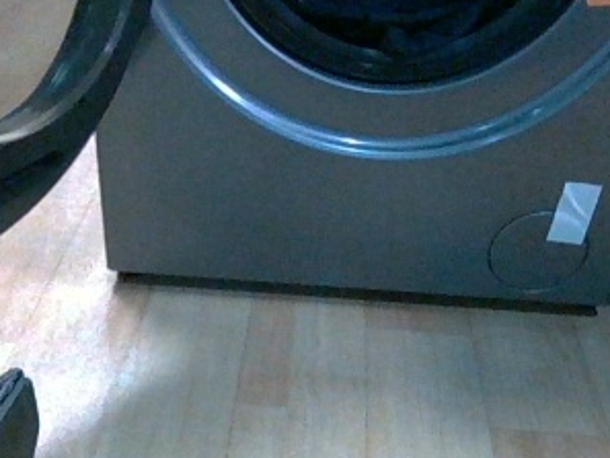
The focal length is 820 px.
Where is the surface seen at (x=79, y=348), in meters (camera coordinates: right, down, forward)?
(-0.253, 0.134, 0.909)

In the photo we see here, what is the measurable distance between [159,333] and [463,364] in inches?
13.79

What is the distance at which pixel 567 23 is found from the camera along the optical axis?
2.628 feet

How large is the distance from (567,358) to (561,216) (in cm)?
16.7

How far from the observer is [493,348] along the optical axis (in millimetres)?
967

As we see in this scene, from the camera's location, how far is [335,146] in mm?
880

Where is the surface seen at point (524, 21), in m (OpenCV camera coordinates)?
(0.217, -0.205, 0.820)

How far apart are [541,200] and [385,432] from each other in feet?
1.04

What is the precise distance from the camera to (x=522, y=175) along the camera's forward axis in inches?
36.07

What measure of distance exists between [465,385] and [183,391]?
0.31 meters

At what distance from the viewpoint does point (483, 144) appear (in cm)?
85.9

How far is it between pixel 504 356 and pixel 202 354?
350 millimetres

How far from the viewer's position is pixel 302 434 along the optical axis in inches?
32.54

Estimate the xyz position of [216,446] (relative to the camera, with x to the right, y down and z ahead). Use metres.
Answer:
(-0.087, 0.215, 0.802)

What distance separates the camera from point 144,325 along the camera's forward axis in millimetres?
954

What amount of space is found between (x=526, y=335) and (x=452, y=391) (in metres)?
0.15

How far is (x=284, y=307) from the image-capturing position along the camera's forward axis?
1.00m

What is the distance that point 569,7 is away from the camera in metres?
0.80
